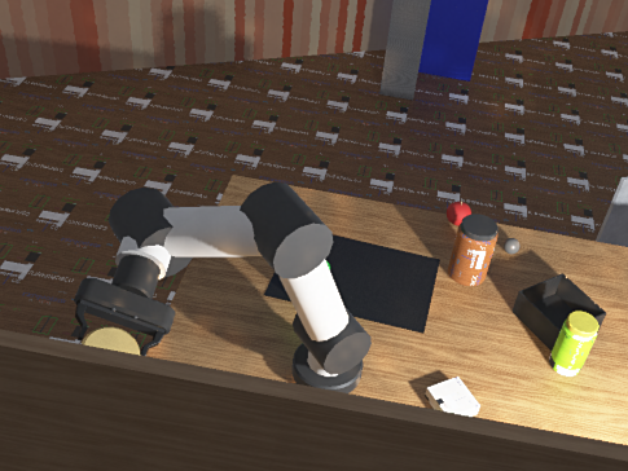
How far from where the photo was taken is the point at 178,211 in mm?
1253

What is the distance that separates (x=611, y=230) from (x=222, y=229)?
1682 mm

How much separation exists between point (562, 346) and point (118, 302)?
0.869 meters

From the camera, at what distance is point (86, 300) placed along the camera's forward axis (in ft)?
3.832

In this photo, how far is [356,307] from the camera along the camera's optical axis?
1659 millimetres

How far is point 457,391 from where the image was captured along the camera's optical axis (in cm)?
146.4

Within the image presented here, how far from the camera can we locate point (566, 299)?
5.602 feet

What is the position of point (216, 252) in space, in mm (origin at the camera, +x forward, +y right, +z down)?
(1226, -152, 28)

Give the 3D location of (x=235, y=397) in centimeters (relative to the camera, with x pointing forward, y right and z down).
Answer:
(77.0, -7.8, 16.2)

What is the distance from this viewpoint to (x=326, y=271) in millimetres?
1275

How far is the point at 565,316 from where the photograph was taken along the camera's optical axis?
1.680 m

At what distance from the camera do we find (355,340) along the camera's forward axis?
4.578 feet

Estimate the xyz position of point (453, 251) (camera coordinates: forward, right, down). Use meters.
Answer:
(1.715, 0.316, 0.037)

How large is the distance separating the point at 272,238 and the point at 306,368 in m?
0.419

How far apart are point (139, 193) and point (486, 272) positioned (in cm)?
82.0

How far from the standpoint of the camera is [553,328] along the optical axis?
157.3cm
